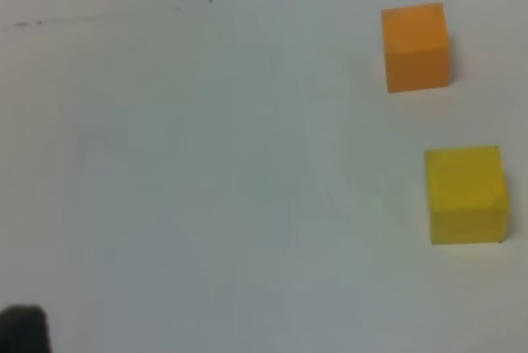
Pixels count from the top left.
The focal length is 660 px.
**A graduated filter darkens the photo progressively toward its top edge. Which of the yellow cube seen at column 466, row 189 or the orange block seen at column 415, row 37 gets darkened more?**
the orange block

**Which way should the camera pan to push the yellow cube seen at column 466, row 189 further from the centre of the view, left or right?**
left

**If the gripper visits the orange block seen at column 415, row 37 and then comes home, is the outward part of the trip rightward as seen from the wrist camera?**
yes

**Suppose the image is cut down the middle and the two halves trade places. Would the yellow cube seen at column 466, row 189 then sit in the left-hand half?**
yes

